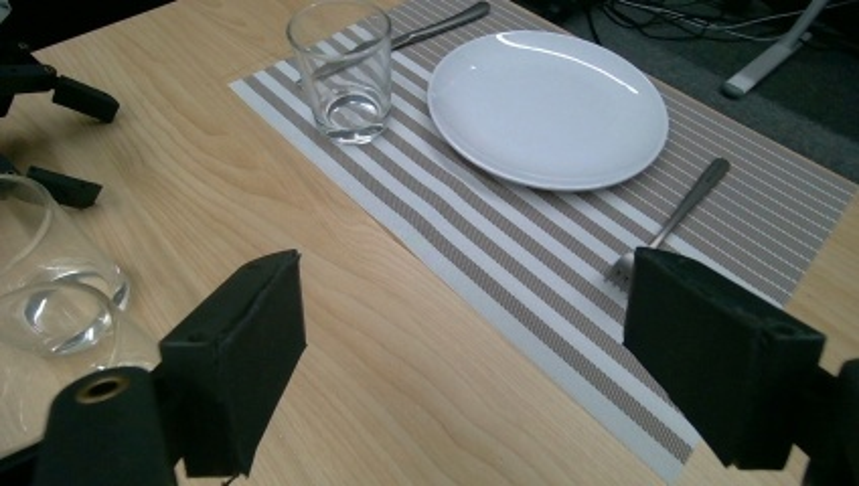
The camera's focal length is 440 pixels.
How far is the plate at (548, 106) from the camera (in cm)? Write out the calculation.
Physical size ≈ 19.9 cm
Edge pixels: (429, 91), (667, 130)
Apparent size = √((667 − 429)² + (130 − 91)²) = 241 px
Distance = focal length × physical size / apparent size = 440 × 19.9 / 241 = 36.3 cm
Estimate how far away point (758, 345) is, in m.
0.06
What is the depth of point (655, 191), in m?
0.34
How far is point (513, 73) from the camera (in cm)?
41.2
